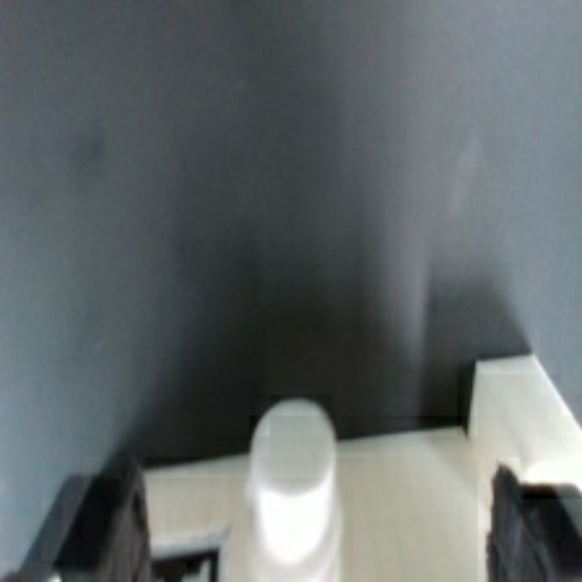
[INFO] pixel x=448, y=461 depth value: 13.0 cm.
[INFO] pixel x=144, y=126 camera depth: 10.3 cm.
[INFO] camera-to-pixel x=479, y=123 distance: 11.2 cm.
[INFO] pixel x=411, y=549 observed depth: 11.3 cm.
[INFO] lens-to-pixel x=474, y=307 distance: 12.7 cm.
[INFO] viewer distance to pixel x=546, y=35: 10.7 cm.
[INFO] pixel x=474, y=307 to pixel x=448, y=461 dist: 2.8 cm.
